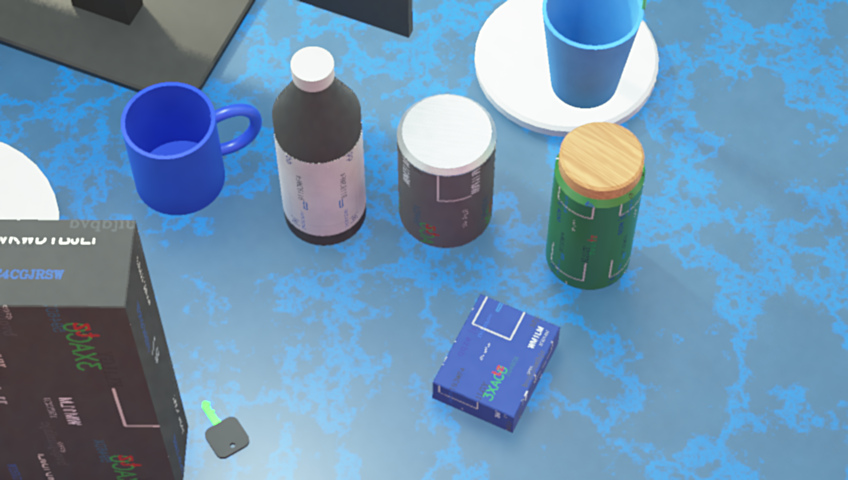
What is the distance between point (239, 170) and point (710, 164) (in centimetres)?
37.9

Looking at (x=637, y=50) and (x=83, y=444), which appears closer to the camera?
(x=83, y=444)

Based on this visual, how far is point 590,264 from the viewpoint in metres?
1.35

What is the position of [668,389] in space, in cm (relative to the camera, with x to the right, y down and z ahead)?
(18.2, 11.2, 134.0)

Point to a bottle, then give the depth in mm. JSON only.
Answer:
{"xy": [320, 152], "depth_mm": 1298}

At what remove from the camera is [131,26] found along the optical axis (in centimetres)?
151.0

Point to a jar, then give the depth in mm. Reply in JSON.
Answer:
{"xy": [594, 205], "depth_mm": 1280}

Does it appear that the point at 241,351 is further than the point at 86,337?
Yes

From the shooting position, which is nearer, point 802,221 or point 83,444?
point 83,444

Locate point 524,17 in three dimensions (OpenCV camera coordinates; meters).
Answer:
(0.084, -0.187, 1.509)

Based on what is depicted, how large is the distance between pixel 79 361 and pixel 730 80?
0.64m

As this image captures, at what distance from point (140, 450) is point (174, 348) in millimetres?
153

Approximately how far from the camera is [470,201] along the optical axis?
135.2cm

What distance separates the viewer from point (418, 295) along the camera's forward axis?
1.38 m

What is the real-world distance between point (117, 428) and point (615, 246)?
0.39 m

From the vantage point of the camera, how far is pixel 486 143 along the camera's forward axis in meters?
1.32

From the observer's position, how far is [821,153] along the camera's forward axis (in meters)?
1.45

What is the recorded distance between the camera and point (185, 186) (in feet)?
4.56

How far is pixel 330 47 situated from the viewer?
1.51 m
